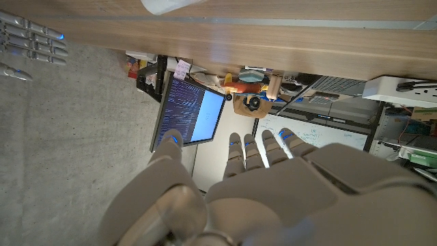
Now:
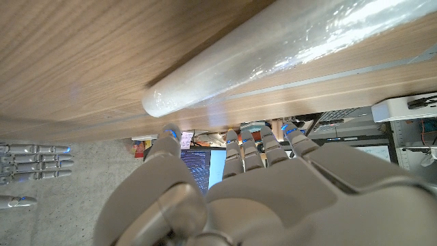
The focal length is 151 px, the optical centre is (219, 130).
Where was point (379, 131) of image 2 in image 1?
[367, 121]
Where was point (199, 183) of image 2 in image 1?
[187, 117]
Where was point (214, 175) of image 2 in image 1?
[204, 115]
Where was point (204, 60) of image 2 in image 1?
out of view
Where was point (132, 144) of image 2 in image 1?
[126, 61]
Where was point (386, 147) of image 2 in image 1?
[365, 136]
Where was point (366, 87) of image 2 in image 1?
[367, 53]
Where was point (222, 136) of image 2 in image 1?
[219, 80]
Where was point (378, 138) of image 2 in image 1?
[363, 127]
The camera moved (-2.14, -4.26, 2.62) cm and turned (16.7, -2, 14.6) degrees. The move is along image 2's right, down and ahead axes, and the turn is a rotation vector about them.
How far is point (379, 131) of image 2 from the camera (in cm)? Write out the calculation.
In image 1: (367, 121)
Lens distortion: small
Corrected for the turn = (367, 121) rotated by (-16.7, 2, -14.6) degrees = (374, 126)
Shift in x = 374 − 379 = -5 px, too small to triangulate
Depth ≈ 166.1 cm
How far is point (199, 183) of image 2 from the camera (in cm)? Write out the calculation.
In image 1: (187, 117)
Lens distortion: small, but non-square pixels can throw off triangulation
Depth ≈ 84.7 cm
